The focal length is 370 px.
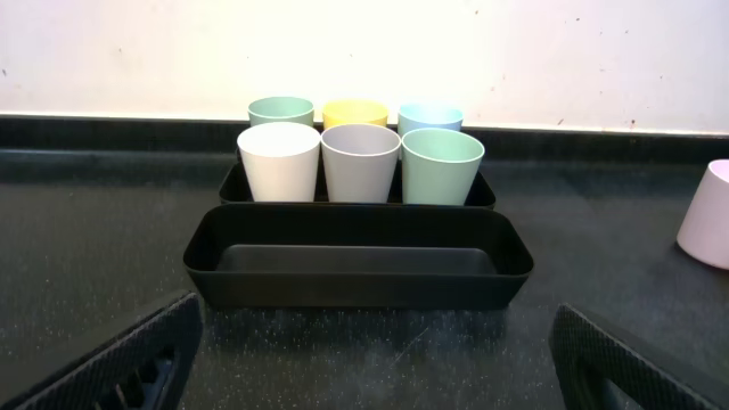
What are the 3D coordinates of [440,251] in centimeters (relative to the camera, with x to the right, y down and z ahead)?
(8.1, 4.3, 35.6)

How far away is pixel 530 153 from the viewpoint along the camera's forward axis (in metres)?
0.510

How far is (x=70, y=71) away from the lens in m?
0.480

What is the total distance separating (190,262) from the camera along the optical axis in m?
0.279

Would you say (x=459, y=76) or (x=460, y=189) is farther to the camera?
(x=459, y=76)

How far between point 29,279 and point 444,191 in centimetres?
36.8

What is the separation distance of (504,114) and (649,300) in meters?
0.299

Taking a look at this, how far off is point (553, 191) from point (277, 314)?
0.375m

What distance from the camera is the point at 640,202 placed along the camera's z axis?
455 millimetres

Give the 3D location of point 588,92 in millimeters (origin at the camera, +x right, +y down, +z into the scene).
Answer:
(319, -156, 504)

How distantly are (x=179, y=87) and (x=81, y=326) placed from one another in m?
0.336

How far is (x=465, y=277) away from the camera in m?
0.268

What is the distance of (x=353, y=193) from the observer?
14.09 inches

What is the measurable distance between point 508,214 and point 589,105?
235 millimetres

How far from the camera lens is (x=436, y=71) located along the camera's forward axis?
1.616 ft

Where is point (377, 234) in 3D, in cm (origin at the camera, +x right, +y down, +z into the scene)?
(2.0, 2.7, 35.1)

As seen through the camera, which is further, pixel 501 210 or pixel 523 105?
pixel 523 105

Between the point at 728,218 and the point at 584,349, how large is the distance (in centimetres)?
39.1

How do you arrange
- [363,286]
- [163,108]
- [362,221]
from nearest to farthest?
[363,286] < [362,221] < [163,108]

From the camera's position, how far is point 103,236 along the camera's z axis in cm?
36.0

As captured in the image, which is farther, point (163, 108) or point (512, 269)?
point (163, 108)

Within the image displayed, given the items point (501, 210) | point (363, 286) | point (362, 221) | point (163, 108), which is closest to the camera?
point (363, 286)

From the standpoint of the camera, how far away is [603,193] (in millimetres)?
471
